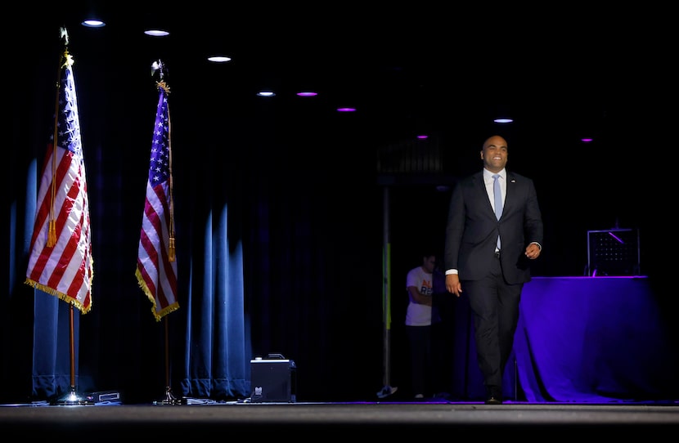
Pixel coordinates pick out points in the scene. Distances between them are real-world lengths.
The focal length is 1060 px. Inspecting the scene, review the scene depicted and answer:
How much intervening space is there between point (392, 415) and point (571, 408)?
145 cm

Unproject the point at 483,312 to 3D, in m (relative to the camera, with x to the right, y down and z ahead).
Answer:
(0.85, 0.54, 6.26)

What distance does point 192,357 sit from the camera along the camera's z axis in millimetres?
9273

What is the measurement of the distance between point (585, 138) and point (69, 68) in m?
6.67

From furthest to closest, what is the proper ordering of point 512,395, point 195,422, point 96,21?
point 512,395
point 96,21
point 195,422

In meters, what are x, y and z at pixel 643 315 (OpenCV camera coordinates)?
(2.30, 0.71, 8.02)

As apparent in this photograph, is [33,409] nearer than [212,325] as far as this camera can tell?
Yes

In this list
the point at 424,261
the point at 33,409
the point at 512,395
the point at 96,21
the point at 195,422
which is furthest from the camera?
the point at 424,261

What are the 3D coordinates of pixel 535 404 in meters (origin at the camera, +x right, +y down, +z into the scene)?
(1.15, 1.08, 6.23)

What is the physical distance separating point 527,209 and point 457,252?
519mm

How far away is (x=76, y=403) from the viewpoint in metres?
6.99

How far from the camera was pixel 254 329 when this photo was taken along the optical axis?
33.4ft

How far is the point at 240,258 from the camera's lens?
984cm

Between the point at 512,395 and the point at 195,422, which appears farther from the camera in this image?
the point at 512,395

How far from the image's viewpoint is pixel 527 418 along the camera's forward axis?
419 cm

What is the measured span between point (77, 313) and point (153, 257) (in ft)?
2.31

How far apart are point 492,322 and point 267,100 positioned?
14.5ft

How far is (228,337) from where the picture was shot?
970 cm

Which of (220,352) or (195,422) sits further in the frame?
(220,352)

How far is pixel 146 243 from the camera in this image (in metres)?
8.12

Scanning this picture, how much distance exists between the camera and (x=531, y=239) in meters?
6.47

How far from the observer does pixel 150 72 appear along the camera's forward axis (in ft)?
28.9

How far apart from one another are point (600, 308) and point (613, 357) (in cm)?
38
